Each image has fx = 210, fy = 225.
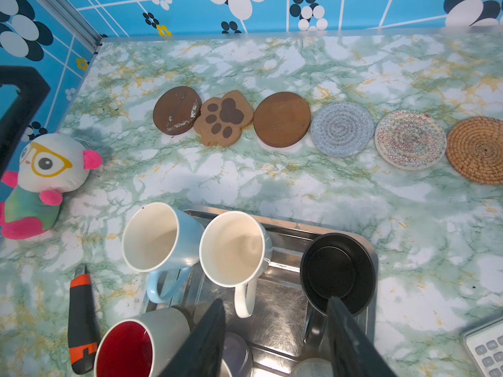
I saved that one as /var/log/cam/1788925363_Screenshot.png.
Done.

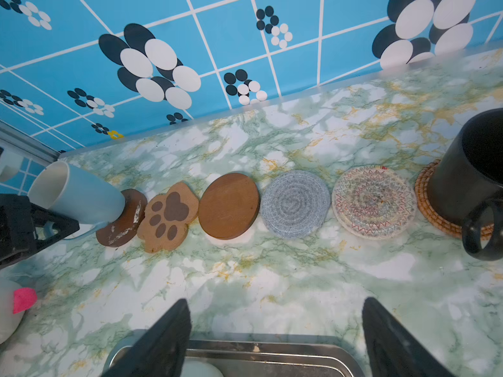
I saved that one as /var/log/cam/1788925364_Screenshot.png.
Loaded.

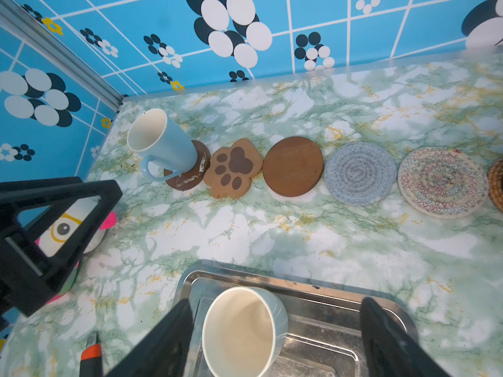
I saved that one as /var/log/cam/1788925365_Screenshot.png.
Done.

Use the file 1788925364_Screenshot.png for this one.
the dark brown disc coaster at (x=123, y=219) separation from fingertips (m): 0.43
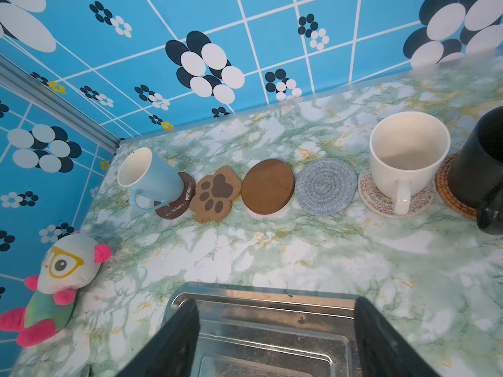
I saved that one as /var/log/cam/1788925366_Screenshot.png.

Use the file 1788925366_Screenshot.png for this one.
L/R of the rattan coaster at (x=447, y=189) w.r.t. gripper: right
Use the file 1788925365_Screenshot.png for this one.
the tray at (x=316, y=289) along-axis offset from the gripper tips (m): 0.15
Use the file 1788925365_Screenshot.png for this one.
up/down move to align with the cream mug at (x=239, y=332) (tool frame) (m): 0.19 down
